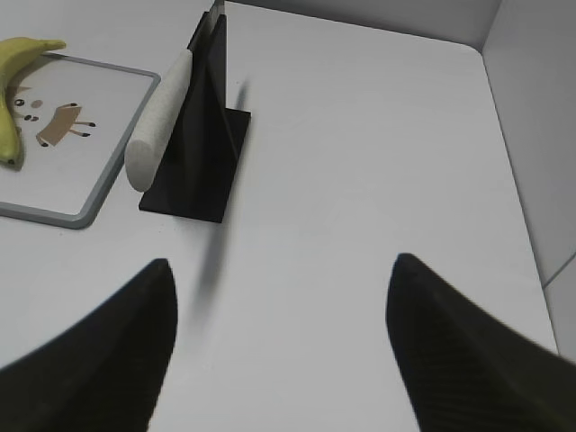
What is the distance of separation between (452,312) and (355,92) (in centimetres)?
49.4

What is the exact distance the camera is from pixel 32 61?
0.51m

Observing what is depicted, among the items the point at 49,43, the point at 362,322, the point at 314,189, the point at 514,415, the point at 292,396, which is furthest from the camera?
the point at 49,43

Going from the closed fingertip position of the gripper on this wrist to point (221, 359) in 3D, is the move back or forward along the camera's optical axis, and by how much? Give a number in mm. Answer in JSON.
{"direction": "forward", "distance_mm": 215}

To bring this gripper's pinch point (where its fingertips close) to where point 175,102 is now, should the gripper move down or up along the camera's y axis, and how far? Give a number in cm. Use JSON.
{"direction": "up", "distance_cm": 9.3}

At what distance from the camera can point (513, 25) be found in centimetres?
56.4

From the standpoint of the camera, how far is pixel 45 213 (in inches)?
15.23

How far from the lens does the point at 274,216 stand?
0.42 m

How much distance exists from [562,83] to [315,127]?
9.86 inches

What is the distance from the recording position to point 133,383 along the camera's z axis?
8.9 cm

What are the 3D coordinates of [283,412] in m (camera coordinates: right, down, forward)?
(-0.005, 0.153, 0.319)

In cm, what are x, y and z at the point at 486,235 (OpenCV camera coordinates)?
(19.4, 3.6, 43.8)

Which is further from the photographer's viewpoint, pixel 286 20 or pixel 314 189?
pixel 286 20

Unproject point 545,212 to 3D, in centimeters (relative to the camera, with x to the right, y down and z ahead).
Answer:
(24.8, 1.3, 43.1)

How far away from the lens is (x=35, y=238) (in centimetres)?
38.0

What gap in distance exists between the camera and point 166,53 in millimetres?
549

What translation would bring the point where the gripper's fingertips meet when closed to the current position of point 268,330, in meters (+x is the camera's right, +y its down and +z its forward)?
(-0.016, 0.080, 0.233)

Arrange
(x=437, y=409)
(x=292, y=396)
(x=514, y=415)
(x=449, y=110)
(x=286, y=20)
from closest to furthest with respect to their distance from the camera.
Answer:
(x=514, y=415)
(x=437, y=409)
(x=292, y=396)
(x=449, y=110)
(x=286, y=20)

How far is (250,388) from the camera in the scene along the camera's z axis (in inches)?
12.84

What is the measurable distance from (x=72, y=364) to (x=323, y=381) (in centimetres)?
29.2

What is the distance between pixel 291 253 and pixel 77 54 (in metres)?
0.36

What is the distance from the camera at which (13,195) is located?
396mm

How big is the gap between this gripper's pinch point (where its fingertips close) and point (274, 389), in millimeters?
236

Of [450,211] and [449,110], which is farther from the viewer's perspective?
[449,110]

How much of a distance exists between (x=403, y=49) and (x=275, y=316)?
1.440 feet

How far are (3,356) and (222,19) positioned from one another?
0.33 meters

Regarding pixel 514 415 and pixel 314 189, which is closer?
pixel 514 415
